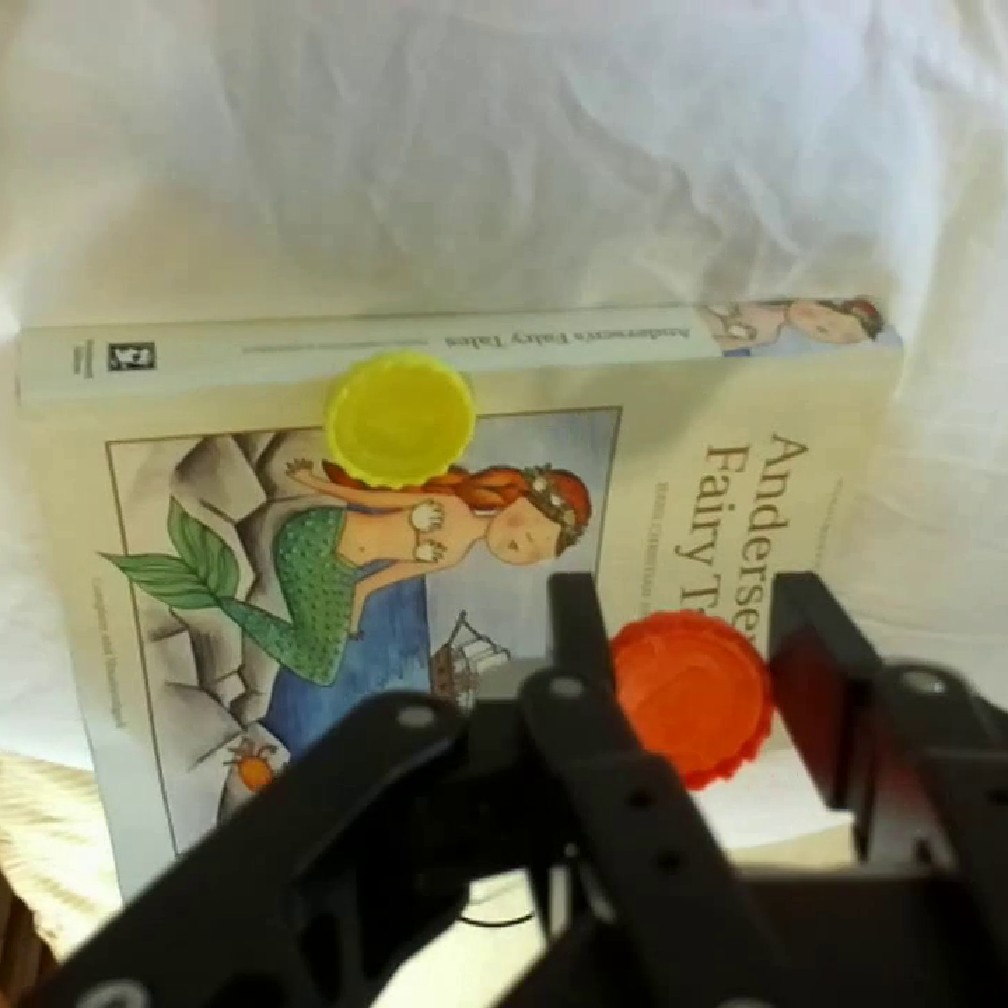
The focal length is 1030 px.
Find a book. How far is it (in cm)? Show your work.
Pixel: (280, 590)
Opposite edges: (67, 614), (862, 460)
Span in pixels = sqrt((862 - 67)^2 + (614 - 460)^2) = 810 px
Physical span ≈ 19.8 cm
Depth = focal length * physical span / span in pixels = 1030 * 19.8 / 810 = 25.2 cm
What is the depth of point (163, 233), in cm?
19.2
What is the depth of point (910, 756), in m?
0.106
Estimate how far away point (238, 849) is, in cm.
9.7
